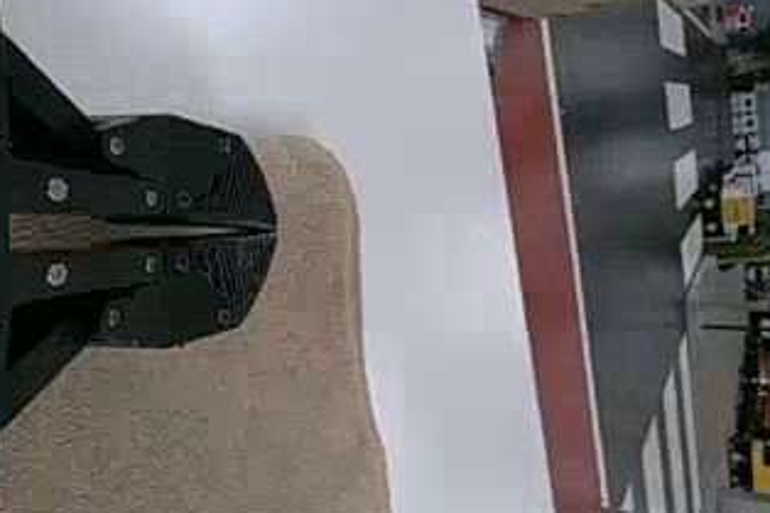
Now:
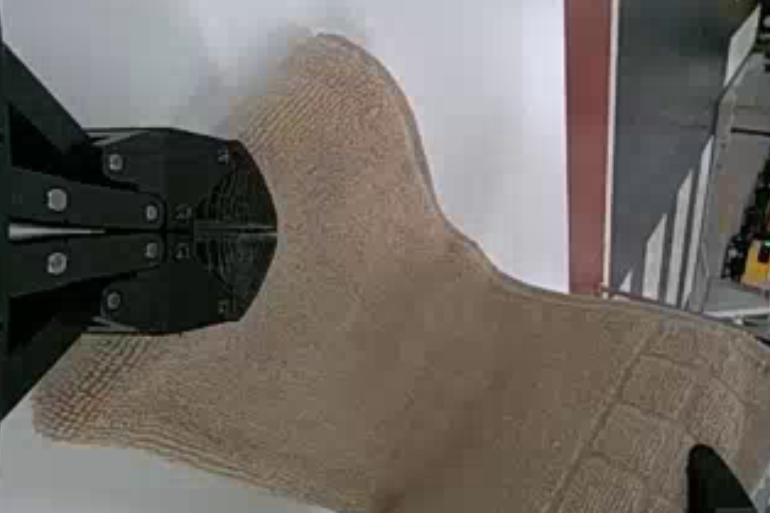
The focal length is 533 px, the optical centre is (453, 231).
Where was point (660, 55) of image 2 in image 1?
[619, 261]
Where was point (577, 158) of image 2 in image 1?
[555, 365]
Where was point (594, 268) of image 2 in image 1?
[589, 485]
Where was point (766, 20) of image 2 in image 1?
[708, 227]
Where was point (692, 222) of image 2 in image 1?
[685, 425]
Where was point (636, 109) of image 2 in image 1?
[605, 313]
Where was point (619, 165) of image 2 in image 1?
[598, 370]
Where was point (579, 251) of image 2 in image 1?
[572, 467]
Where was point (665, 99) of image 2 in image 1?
[632, 302]
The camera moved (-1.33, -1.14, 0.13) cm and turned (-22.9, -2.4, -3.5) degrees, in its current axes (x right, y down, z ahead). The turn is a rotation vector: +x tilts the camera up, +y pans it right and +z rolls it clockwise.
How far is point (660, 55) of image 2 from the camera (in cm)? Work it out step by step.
Same point in image 1: (619, 261)
Lens distortion: small
With the camera's turn undone = (619, 261) rotated by (22.9, 2.4, 3.5) degrees = (659, 51)
Shift in y = 51 - 55 = -4 px, too small to triangulate
Estimated depth ~ 368.2 cm
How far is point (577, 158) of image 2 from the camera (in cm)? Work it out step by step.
Same point in image 1: (555, 365)
Lens distortion: small
With the camera's turn undone = (555, 365) rotated by (22.9, 2.4, 3.5) degrees = (574, 156)
Shift in x = 574 - 577 = -3 px, too small to triangulate
Estimated depth ~ 286.7 cm
